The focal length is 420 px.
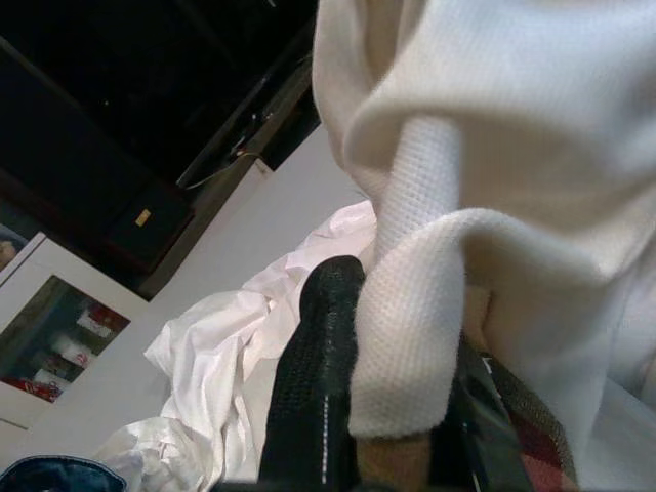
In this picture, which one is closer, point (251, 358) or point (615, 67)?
point (615, 67)

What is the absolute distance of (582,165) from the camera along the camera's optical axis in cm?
6.6

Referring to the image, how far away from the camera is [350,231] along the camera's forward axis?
0.380 metres

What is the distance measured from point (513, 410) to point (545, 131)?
0.044 metres

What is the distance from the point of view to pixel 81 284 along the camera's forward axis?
3.381ft

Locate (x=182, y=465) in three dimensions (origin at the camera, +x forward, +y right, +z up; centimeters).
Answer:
(30.8, -11.1, -16.2)

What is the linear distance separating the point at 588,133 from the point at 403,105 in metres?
0.029

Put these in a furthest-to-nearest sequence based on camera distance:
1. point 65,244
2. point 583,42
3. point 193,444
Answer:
point 65,244 > point 193,444 > point 583,42

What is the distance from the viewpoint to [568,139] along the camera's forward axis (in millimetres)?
63

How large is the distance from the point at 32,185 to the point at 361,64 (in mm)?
1204

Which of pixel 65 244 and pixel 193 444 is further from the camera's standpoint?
pixel 65 244

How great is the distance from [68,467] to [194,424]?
0.293 ft

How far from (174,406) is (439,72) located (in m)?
0.387

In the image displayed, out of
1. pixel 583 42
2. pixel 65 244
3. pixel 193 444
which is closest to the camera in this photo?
pixel 583 42

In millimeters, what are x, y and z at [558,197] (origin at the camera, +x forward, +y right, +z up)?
(70, 38, 9)

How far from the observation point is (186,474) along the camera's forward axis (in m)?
0.300

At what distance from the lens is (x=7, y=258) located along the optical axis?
114.4 cm

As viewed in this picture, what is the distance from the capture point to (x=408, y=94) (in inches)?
2.38

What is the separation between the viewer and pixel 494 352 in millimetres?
85

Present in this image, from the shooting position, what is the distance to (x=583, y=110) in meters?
0.061

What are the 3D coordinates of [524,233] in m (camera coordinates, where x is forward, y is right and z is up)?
(0.061, 0.028, 0.002)

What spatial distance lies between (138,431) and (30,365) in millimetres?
873

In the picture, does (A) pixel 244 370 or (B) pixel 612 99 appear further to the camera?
(A) pixel 244 370
